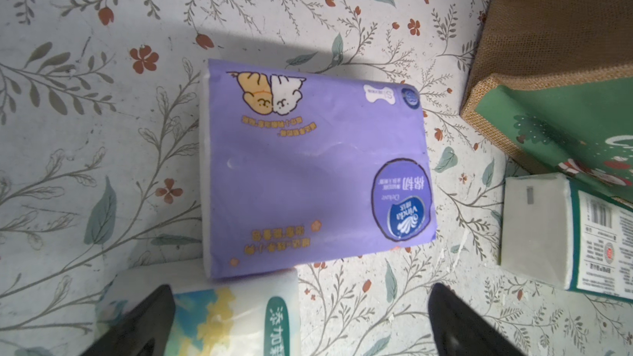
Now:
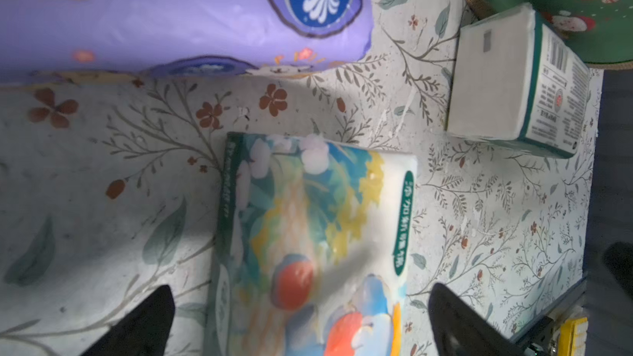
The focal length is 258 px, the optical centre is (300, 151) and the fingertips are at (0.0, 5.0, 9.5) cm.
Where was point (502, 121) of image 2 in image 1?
[551, 270]
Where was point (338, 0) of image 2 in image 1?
[416, 220]
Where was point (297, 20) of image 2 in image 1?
[394, 234]
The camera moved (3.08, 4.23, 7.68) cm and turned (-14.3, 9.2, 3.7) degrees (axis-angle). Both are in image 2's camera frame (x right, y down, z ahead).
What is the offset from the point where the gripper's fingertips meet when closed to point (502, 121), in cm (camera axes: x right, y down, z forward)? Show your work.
Same point in image 1: (551, 270)
Lens distortion: small, but non-square pixels can throw off triangulation
Depth by eye ~ 18.9 cm
Right of the camera = (x - centre x) * depth / focal length = (502 - 300) * 18.9 / 258 = 14.8 cm
Down from the camera = (y - centre y) * depth / focal length = (121 - 151) * 18.9 / 258 = -2.2 cm
Offset = (right, down, depth) - fingertips = (14.8, -2.2, 18.9) - (0.0, 5.0, 9.5) = (14.8, -7.2, 9.4) cm
Would the fingertips close on that exact spot? no
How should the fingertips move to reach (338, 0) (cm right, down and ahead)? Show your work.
Same point in image 1: (416, 220)
Lens distortion: small, but non-square pixels can throw off triangulation
Depth by eye ~ 8.7 cm
Right of the camera ~ 1.3 cm
Down from the camera ~ -4.8 cm
Offset = (right, down, depth) - fingertips = (1.3, -4.8, 8.7) - (0.0, 5.0, 9.5) = (1.3, -9.8, -0.8) cm
Would the fingertips close on that exact spot? no
